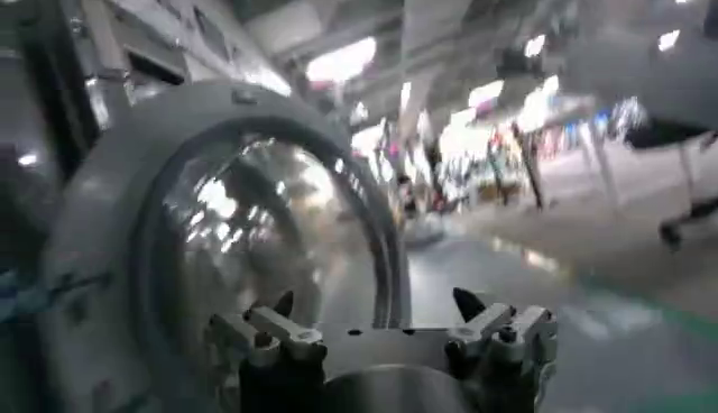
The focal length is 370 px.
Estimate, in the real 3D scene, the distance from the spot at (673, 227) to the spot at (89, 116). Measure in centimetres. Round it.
202
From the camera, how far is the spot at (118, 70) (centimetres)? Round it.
51
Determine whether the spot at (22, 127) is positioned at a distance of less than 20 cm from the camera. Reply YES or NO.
NO.
